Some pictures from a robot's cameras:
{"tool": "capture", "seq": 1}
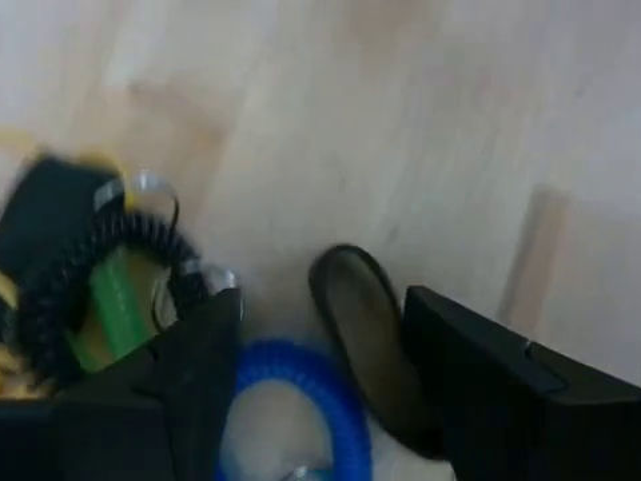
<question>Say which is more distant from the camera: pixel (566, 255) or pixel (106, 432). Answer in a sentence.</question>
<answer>It's pixel (566, 255).</answer>
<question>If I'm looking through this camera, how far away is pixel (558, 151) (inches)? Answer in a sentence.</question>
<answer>It's roughly 5 inches from the lens.</answer>
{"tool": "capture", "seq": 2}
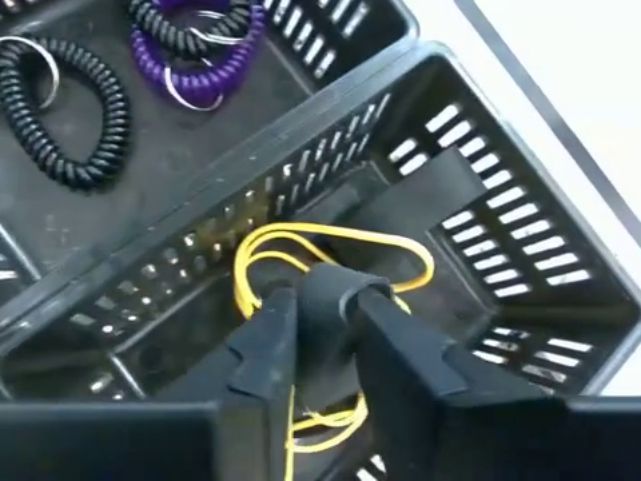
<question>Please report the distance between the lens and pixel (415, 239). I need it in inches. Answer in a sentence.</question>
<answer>The camera is 6 inches from pixel (415, 239).</answer>
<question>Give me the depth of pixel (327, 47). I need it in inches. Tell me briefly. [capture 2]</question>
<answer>Approximately 6 inches.</answer>
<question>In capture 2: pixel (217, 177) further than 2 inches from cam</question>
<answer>Yes.</answer>
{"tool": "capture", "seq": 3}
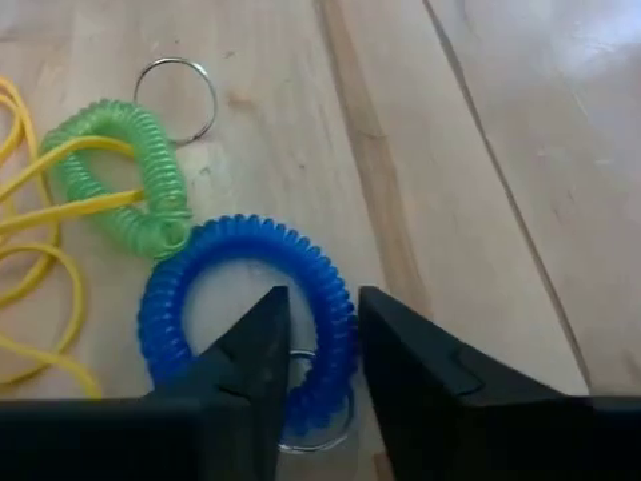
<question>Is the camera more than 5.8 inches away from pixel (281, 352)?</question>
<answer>No.</answer>
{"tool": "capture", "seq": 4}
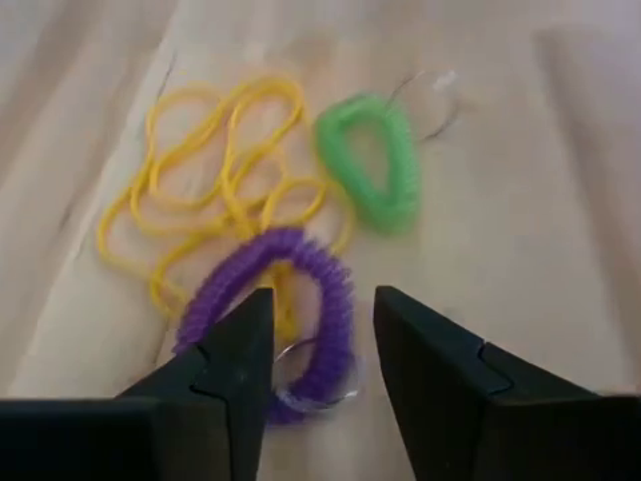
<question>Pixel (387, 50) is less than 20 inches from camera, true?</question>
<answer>Yes.</answer>
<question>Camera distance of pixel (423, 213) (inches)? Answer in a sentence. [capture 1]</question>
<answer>Pixel (423, 213) sits about 5 inches away.</answer>
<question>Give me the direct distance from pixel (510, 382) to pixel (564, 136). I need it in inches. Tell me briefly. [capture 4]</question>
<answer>Roughly 6 inches.</answer>
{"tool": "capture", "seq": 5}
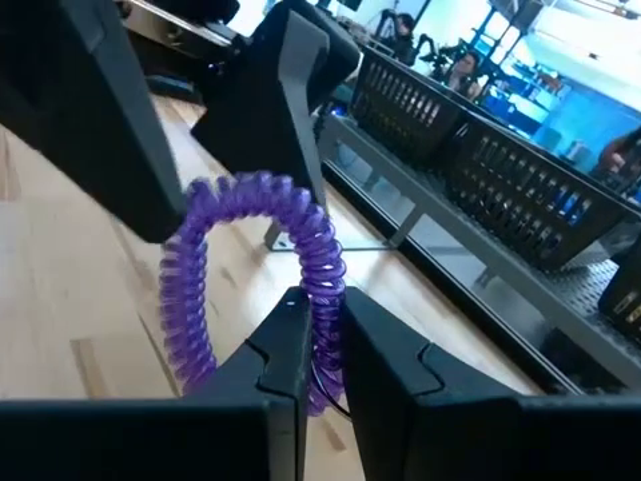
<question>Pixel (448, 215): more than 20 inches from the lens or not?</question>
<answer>No.</answer>
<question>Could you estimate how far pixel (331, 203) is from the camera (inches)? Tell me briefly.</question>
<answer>23 inches from the camera.</answer>
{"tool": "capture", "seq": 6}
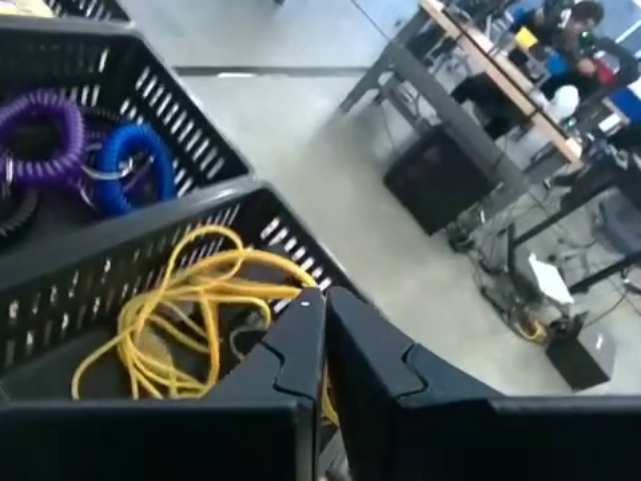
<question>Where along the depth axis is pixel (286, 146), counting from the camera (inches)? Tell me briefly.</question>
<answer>Depth: 89 inches.</answer>
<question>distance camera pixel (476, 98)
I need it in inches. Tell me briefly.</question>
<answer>Looks like 103 inches.</answer>
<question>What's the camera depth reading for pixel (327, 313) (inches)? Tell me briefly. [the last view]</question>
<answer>4 inches, roughly.</answer>
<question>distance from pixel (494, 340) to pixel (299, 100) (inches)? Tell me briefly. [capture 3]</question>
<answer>Best guess: 4 inches.</answer>
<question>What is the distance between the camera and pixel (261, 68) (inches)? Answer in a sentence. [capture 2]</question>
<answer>Its depth is about 7 inches.</answer>
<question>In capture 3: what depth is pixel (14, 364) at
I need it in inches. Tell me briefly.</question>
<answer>About 4 inches from the camera.</answer>
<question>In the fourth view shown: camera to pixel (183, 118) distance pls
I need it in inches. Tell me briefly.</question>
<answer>Approximately 8 inches.</answer>
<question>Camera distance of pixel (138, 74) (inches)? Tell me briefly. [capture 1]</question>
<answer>5 inches or so.</answer>
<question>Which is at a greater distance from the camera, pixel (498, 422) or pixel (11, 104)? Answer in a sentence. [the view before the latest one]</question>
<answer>I think pixel (11, 104).</answer>
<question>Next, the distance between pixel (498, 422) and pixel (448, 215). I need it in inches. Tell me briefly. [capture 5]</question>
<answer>Best guess: 10 inches.</answer>
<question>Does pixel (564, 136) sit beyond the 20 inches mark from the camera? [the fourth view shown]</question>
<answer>No.</answer>
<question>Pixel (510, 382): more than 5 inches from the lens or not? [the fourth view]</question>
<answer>No.</answer>
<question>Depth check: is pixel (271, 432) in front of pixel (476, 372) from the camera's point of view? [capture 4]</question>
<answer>No.</answer>
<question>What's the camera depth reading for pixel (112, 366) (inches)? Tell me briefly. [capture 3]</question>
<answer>Approximately 4 inches.</answer>
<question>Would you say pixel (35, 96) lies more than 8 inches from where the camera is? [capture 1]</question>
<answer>No.</answer>
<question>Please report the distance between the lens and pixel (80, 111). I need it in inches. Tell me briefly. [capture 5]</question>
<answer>Looks like 3 inches.</answer>
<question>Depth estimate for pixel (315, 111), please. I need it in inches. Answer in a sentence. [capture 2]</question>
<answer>Pixel (315, 111) sits about 5 inches away.</answer>
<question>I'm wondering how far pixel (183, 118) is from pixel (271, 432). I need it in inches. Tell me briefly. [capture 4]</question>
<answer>Estimated: 5 inches.</answer>
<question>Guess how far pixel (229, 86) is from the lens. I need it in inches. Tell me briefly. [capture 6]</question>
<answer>About 89 inches from the camera.</answer>
